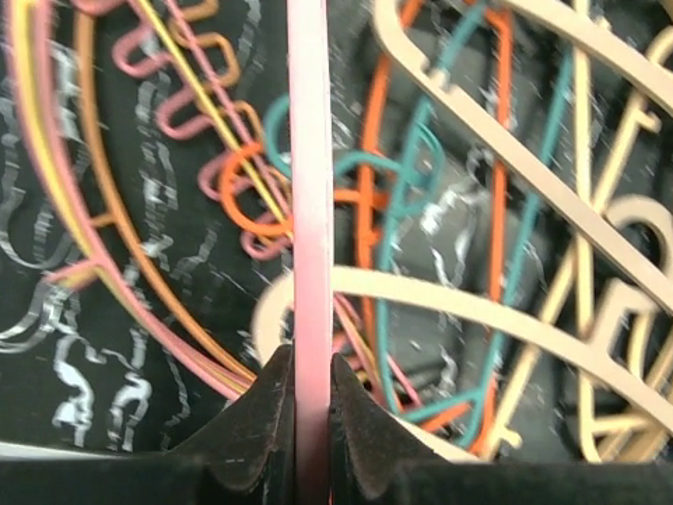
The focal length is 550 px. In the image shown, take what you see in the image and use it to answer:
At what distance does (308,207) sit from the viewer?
0.107m

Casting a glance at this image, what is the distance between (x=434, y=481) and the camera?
0.032m

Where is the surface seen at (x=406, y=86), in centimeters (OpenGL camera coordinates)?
(4.8, 11.4, -38.6)

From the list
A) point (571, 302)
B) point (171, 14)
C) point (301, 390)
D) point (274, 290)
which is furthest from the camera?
point (571, 302)

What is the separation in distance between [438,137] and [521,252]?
0.098 metres

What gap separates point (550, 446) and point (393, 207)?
8.52 inches

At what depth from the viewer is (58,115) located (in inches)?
14.41

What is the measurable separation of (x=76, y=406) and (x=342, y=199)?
0.233 m

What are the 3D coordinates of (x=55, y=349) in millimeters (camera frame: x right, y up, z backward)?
(-195, -67, -369)

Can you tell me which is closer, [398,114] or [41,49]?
[41,49]

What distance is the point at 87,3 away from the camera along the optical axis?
34.8 centimetres

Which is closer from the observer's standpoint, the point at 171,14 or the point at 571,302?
the point at 171,14

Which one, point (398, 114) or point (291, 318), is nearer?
point (291, 318)

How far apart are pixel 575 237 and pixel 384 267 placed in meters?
0.135

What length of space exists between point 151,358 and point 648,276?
0.342 m

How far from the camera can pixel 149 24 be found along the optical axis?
13.88 inches

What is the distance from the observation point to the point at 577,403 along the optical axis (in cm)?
40.0

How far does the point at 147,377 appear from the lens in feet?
1.228

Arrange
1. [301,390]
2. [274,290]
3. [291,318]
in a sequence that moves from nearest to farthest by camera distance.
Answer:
1. [301,390]
2. [274,290]
3. [291,318]

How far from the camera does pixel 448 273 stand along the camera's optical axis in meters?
0.391

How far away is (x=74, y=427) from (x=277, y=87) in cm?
27.5

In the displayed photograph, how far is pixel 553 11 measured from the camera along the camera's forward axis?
0.356 m

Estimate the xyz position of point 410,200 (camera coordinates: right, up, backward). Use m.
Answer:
(0.051, 0.035, -0.384)
